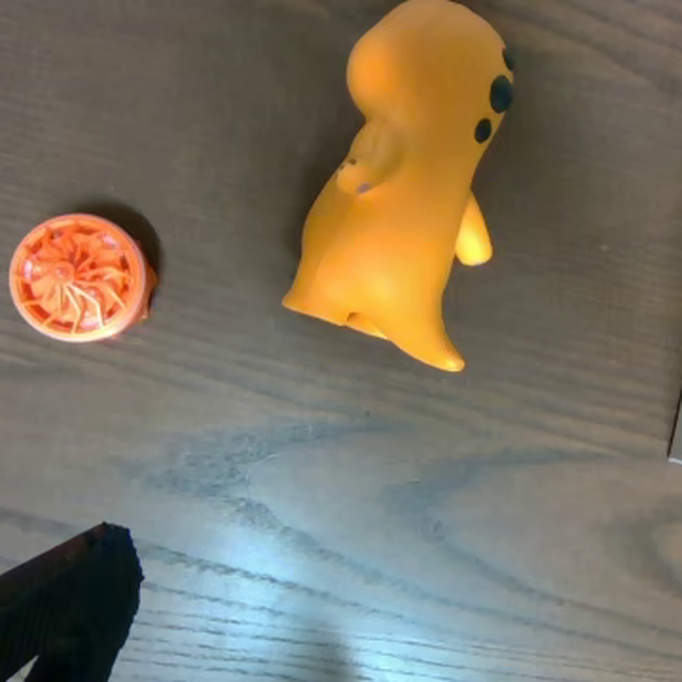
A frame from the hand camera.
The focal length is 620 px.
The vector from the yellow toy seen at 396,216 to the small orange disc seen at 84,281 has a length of 5.1 inches.
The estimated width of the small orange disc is 2.1 inches.
